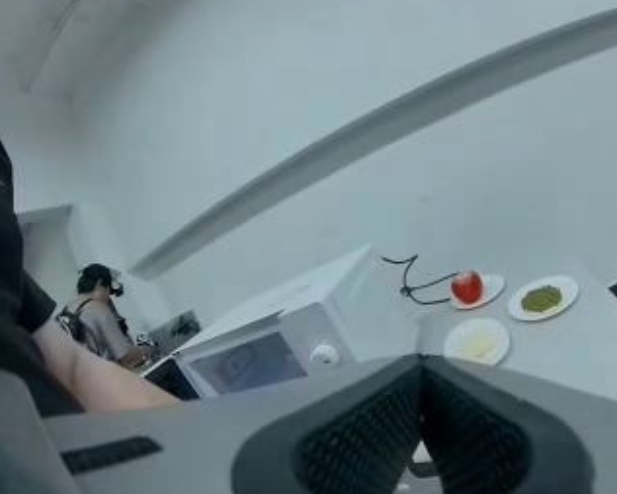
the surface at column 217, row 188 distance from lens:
184.9 cm
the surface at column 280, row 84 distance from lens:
148.5 cm
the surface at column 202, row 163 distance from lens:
185.4 cm
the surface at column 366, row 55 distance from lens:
124.3 cm
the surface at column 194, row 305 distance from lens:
239.7 cm
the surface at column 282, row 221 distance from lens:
182.9 cm
